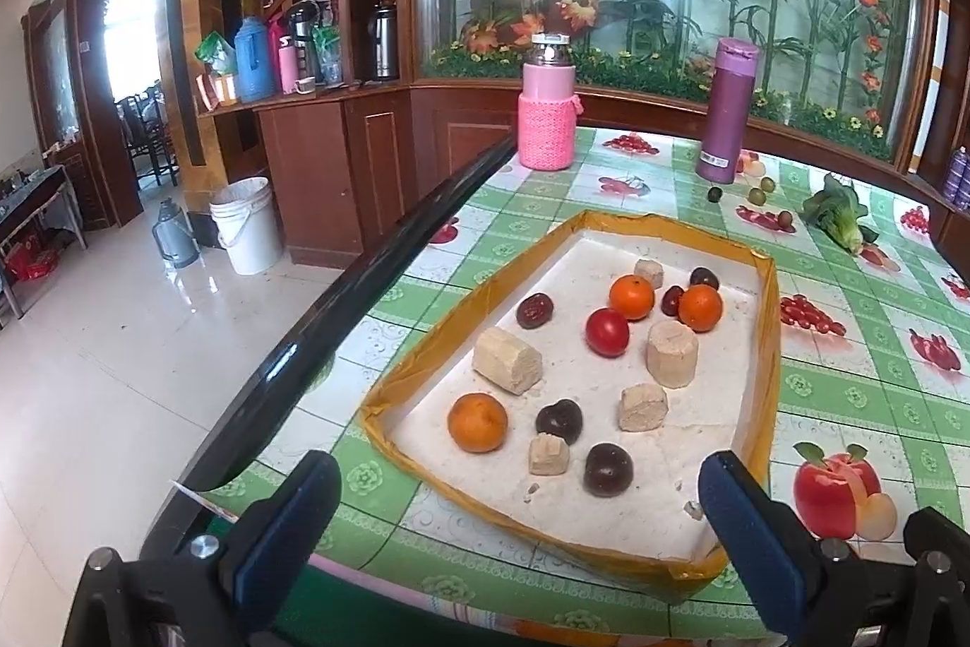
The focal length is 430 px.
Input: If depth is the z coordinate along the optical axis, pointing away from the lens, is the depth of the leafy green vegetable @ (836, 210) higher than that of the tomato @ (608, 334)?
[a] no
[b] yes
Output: [b] yes
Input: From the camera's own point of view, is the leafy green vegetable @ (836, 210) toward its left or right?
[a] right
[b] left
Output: [a] right
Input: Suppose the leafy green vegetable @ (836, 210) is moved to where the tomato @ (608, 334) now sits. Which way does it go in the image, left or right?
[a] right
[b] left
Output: [b] left
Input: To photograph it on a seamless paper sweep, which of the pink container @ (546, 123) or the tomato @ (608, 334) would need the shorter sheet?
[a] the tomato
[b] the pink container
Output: [a] the tomato
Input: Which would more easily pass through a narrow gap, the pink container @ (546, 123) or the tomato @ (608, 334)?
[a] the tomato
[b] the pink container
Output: [a] the tomato
